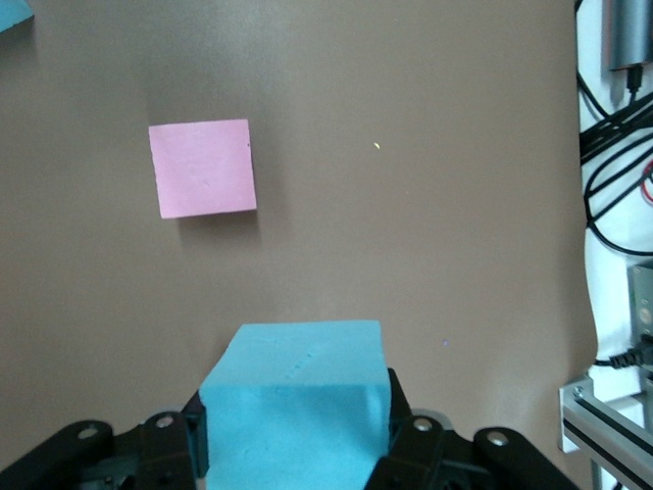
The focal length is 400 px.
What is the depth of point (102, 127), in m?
0.295
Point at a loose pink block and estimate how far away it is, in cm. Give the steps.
Position in the image: (203, 167)
Edge pixels: (155, 173), (251, 163)
Size in the image = sqrt((251 - 155)^2 + (173 - 163)^2) = 97 px
Real size: about 6.1 cm
Depth = focal length * real size / size in the image = 400 * 6.1 / 97 = 25.2 cm
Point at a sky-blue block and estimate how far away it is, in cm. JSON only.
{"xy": [296, 393], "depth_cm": 11.8}
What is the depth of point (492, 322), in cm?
38.7
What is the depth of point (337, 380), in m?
0.120
